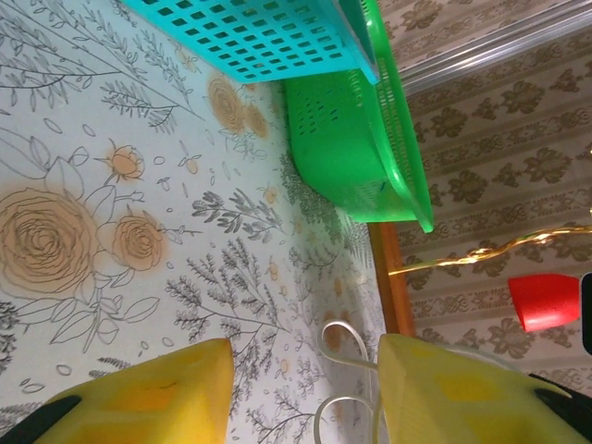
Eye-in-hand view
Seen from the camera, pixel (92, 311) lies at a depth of 14.0 centimetres.
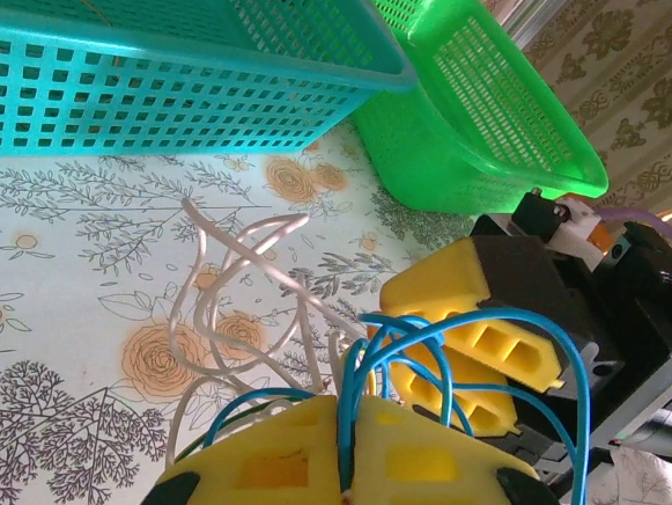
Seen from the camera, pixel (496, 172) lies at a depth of 32.2 centimetres.
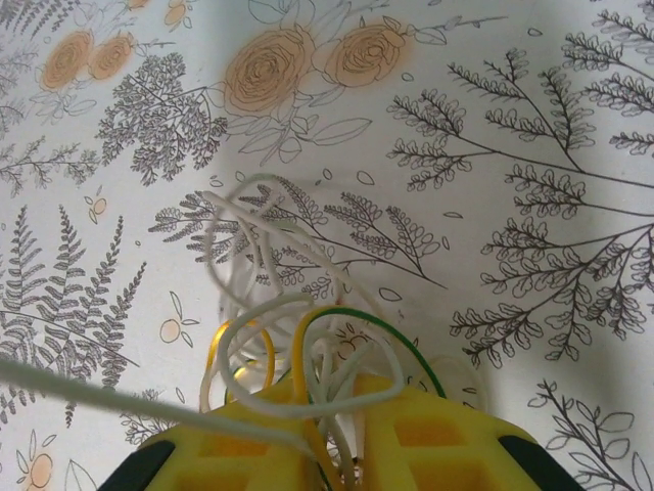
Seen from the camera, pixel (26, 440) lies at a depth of 14.3 centimetres.
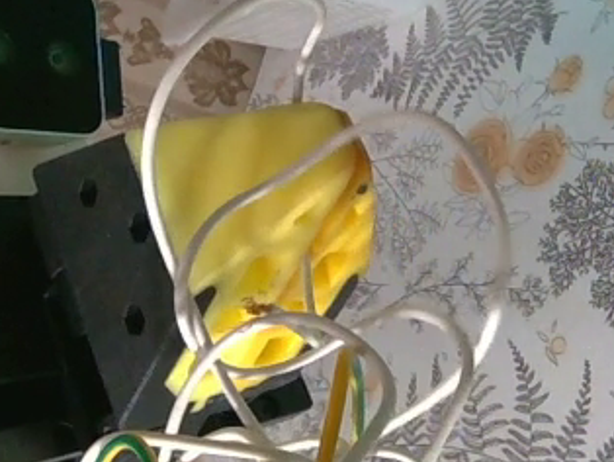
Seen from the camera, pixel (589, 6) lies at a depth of 34.9 centimetres.
